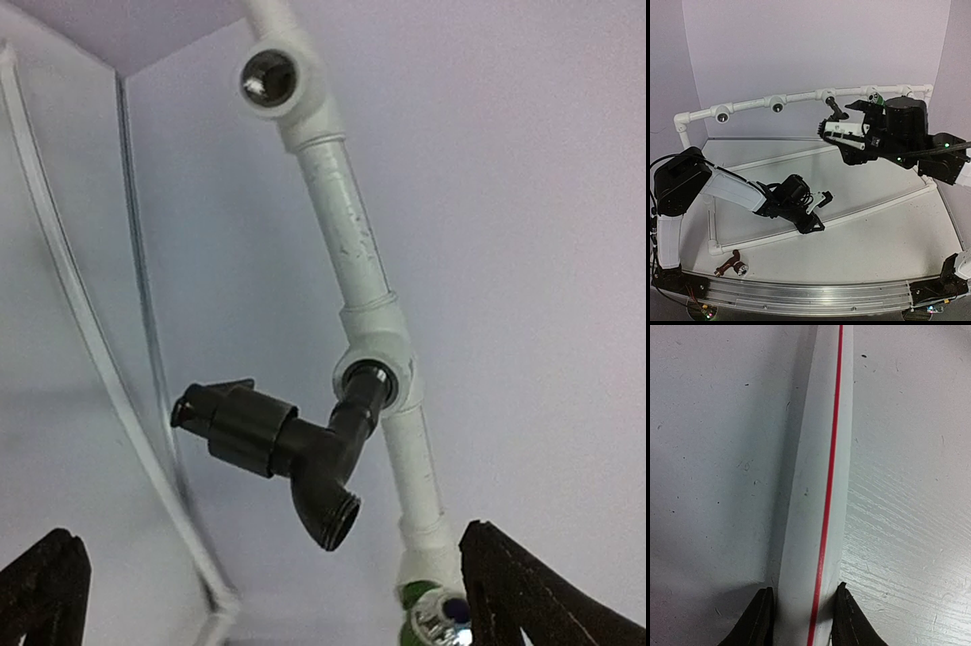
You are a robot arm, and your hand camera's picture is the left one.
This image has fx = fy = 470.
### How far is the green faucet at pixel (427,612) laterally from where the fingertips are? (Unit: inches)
Right by 3.5in.

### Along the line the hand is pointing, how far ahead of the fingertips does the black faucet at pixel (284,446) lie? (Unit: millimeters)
85mm.

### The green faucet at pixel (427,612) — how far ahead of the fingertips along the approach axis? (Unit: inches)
2.6in.

